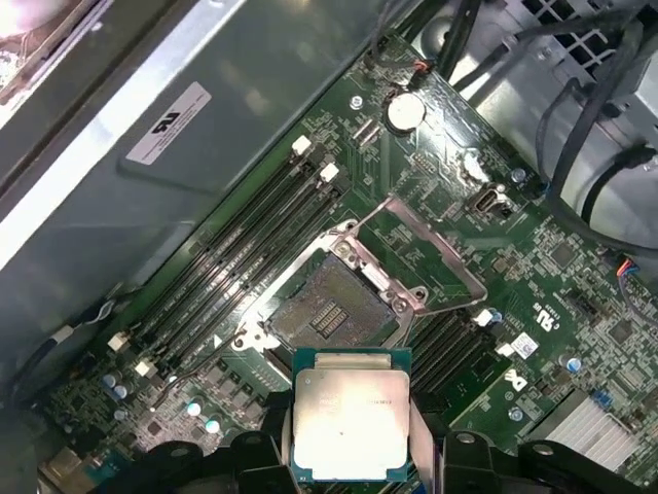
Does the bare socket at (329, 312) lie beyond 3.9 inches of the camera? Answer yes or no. yes
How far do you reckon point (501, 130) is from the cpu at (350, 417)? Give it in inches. Measured point to point, point (501, 130) and the cpu at (350, 417) are 7.5 inches apart.
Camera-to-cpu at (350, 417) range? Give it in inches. From the lens, the cpu at (350, 417) is about 5.7 inches away.
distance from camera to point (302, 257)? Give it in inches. The distance from the camera to point (302, 257) is 9.2 inches.
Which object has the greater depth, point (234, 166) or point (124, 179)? Of point (234, 166) and point (124, 179), the more remote from the camera is point (234, 166).
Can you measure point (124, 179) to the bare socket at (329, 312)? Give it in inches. Between point (124, 179) and the bare socket at (329, 312), the distance is 5.5 inches.
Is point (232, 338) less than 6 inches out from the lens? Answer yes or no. no
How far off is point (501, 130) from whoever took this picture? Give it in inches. Relative to the camera, point (501, 130) sits at a depth of 9.6 inches.
